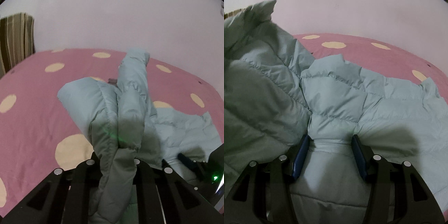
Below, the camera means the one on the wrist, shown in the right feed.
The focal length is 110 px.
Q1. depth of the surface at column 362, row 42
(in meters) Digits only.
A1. 0.402

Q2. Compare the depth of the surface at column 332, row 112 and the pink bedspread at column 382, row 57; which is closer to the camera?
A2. surface at column 332, row 112

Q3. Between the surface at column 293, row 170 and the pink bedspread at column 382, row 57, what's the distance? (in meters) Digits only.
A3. 0.391

